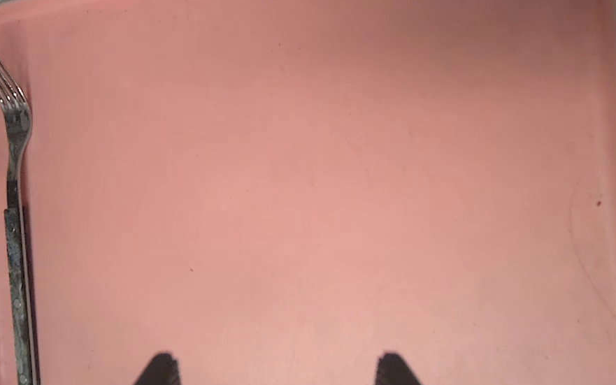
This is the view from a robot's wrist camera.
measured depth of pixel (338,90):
24.0 cm.
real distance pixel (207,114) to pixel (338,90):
7.7 cm.
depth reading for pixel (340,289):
25.2 cm.
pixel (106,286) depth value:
29.8 cm.
